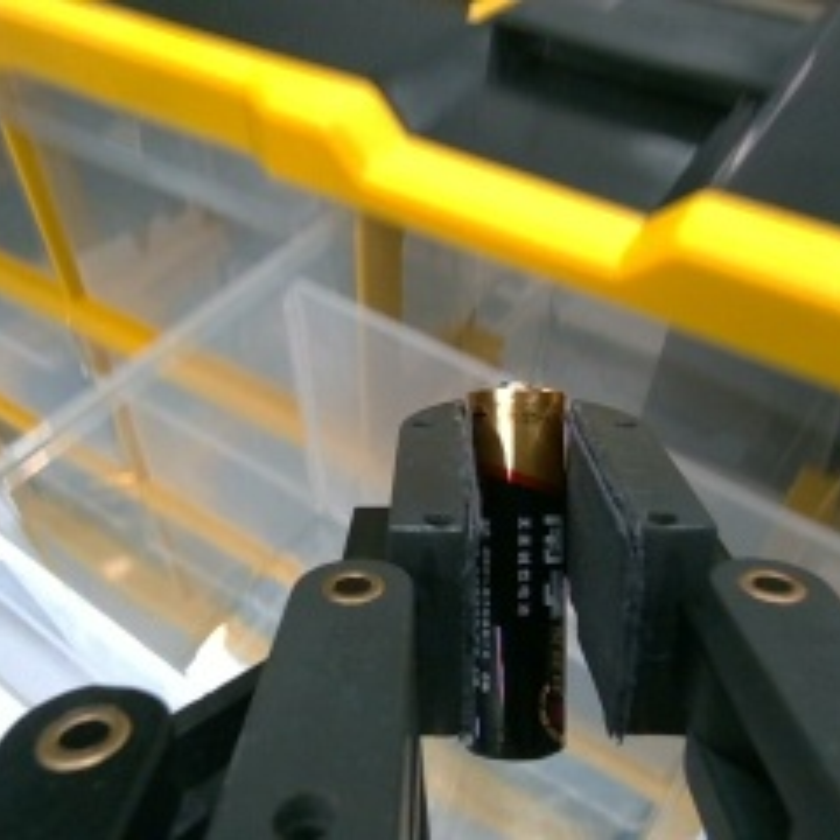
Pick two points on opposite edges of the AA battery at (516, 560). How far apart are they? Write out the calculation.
Physical size ~ 5.0 cm
Endpoints: (516, 386), (516, 757)
Apparent size = 757 - 386 = 371 px
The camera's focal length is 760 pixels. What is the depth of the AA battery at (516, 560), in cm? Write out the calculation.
Depth = focal length * physical size / apparent size = 760 * 5.0 / 371 = 10.2 cm
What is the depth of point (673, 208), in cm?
13.0
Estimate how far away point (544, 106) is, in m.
0.167
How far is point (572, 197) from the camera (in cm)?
13.9
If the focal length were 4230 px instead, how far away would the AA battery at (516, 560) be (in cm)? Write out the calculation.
Depth = focal length * physical size / apparent size = 4230 * 5.0 / 371 = 57.0 cm
